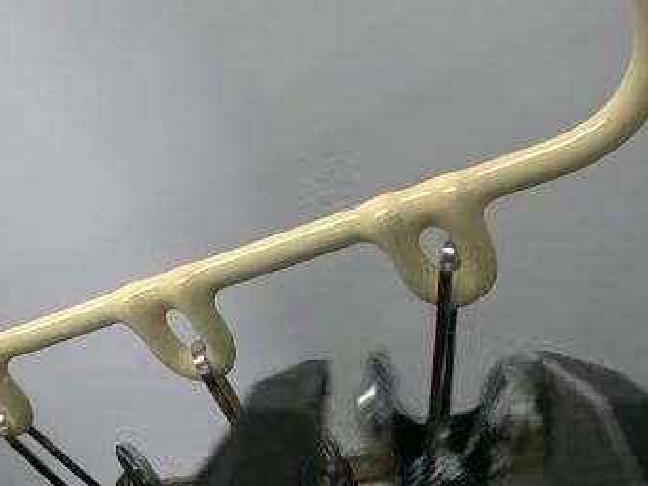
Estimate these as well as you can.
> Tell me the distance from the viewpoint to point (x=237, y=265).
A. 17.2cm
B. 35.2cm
A
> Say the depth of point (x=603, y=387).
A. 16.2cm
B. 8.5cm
B
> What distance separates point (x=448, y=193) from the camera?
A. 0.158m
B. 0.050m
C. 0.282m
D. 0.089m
A
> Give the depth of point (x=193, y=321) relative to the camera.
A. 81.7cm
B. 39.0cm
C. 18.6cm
C
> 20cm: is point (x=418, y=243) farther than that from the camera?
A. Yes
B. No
B
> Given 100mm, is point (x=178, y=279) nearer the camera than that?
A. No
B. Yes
A
